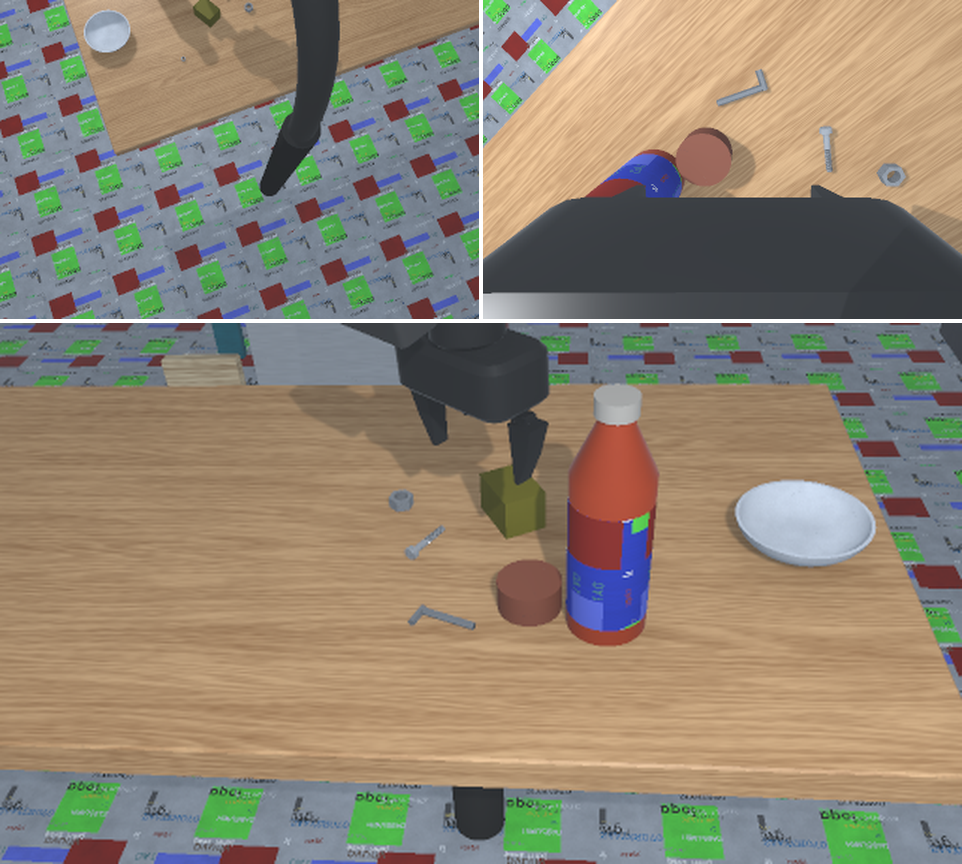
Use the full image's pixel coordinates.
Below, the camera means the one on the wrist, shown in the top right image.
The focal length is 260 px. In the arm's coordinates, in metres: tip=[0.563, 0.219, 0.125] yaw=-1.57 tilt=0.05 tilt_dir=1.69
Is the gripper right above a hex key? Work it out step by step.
Hex key: pixel (746, 92)
Spot straight below the gripper: (734, 133)
Offset right in the image: about 0.010 m
Offset up in the image: about 0.040 m
Image right, in the arm's axes = (cos(yaw), sin(yaw)) = (cos(-1.57), sin(-1.57)) = (0.001, -1.000)
Image up, in the arm's axes = (-sin(yaw), cos(yaw)) = (1.000, 0.001)
Move = offset right * image right + offset up * image up = 0.010 * (0.001, -1.000) + 0.040 * (1.000, 0.001) = (0.040, -0.010) m
New position = tip + move = (0.563, 0.219) + (0.040, -0.010) = (0.603, 0.209) m
Length of the move = sqrt(0.040^2 + (-0.010)^2) = 0.041 m
Lined up (within 0.02 m)? 0.041 >= 0.02, so no
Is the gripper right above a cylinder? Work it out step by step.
Cylinder: pixel (704, 156)
Spot straight below the gripper: (734, 133)
Offset right in the image: about -0.026 m
Offset up in the image: about -0.016 m
Image right, in the arm's axes = (cos(yaw), sin(yaw)) = (cos(-1.57), sin(-1.57)) = (0.001, -1.000)
Image up, in the arm's axes = (-sin(yaw), cos(yaw)) = (1.000, 0.001)
Move = offset right * image right + offset up * image up = -0.026 * (0.001, -1.000) + (-0.016) * (1.000, 0.001) = (-0.016, 0.026) m
New position = tip + move = (0.563, 0.219) + (-0.016, 0.026) = (0.547, 0.245) m
Length of the move = sqrt((-0.016)^2 + 0.026^2) = 0.031 m
Lined up (within 0.02 m)? 0.031 >= 0.02, so no
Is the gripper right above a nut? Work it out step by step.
Nut: pixel (894, 176)
Spot straight below the gripper: (734, 133)
Offset right in the image: about 0.156 m
Offset up in the image: about -0.041 m
Image right, in the arm's axes = (cos(yaw), sin(yaw)) = (cos(-1.57), sin(-1.57)) = (0.001, -1.000)
Image up, in the arm's axes = (-sin(yaw), cos(yaw)) = (1.000, 0.001)
Move = offset right * image right + offset up * image up = 0.156 * (0.001, -1.000) + (-0.041) * (1.000, 0.001) = (-0.041, -0.156) m
New position = tip + move = (0.563, 0.219) + (-0.041, -0.156) = (0.522, 0.063) m
Length of the move = sqrt((-0.041)^2 + (-0.156)^2) = 0.161 m
Lined up (within 0.02 m)? 0.161 >= 0.02, so no
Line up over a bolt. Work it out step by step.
Bolt: pixel (826, 146)
Spot straight below the gripper: (734, 133)
Offset right in the image: about 0.086 m
Offset up in the image: about -0.009 m
Image right, in the arm's axes = (cos(yaw), sin(yaw)) = (cos(-1.57), sin(-1.57)) = (0.001, -1.000)
Image up, in the arm's axes = (-sin(yaw), cos(yaw)) = (1.000, 0.001)
Move = offset right * image right + offset up * image up = 0.086 * (0.001, -1.000) + (-0.009) * (1.000, 0.001) = (-0.009, -0.086) m
New position = tip + move = (0.563, 0.219) + (-0.009, -0.086) = (0.554, 0.133) m
Length of the move = sqrt((-0.009)^2 + (-0.086)^2) = 0.086 m
Lined up to begin with (within 0.02 m)? 0.086 >= 0.02, so no
